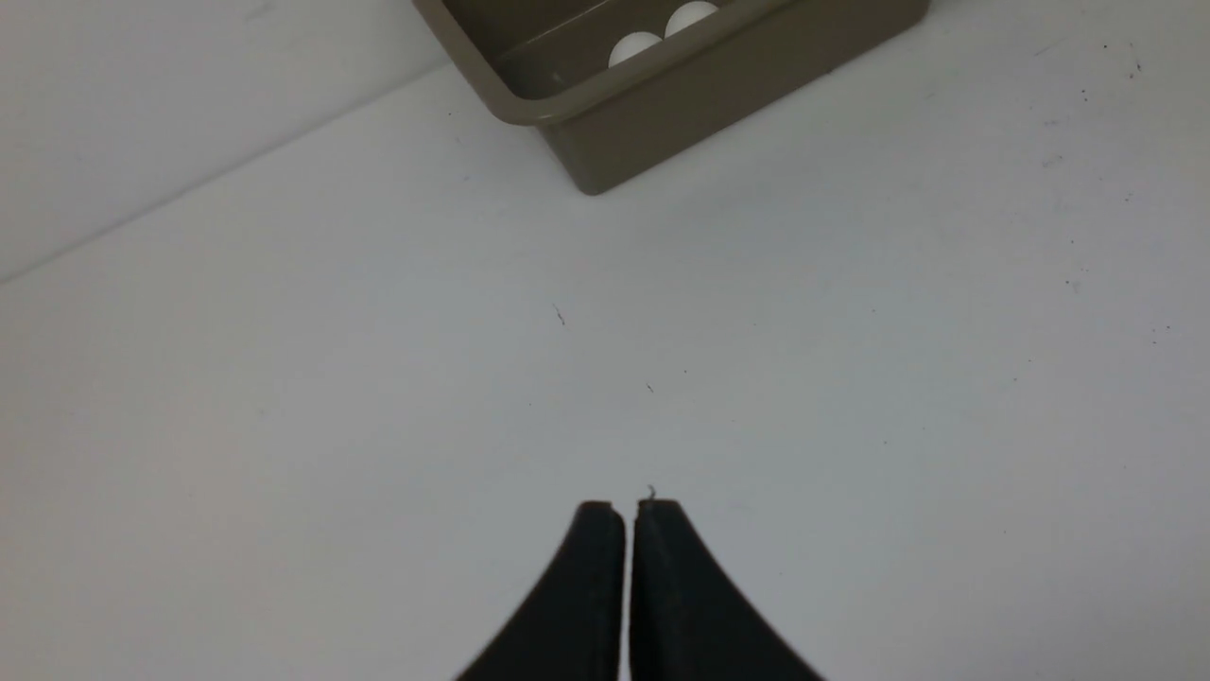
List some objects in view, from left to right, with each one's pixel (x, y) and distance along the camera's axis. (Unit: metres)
1. brown plastic bin: [543, 64]; 0.578 m
2. white ball: [631, 44]; 0.515 m

